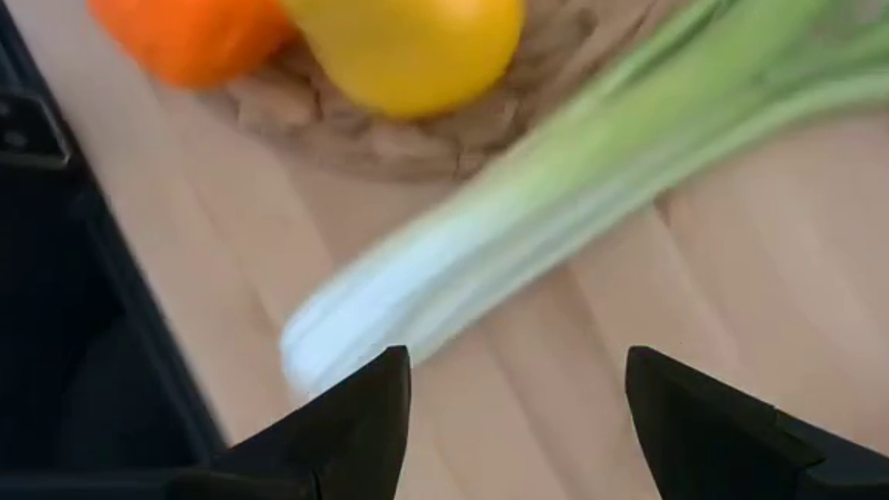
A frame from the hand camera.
gripper has to go right for the leek? Reply YES or NO. YES
Compute the distance along the gripper's forward axis from the finger tips to the lemon. In cm, please. Use a full sentence. The fingertips would come level with the lemon after a forward move of 8.3 centimeters.
Work out how far left or right the lemon is from the claw. In cm, please. Use a full sentence. The arm's lateral step to align the jaws with the lemon is 3.3 centimeters left.
Along the gripper's pointing direction, how far is the fingertip plane from the leek in cm? Use a full sentence. The axial distance from the jaws to the leek is 8.2 centimeters.
Up or down, and how much, to bring the fingers in line with the lemon in the wrist camera picture in cm? Use a full sentence. In the gripper's frame, the lemon sits relative to its pointing line, up or down, at 6.7 centimeters up.
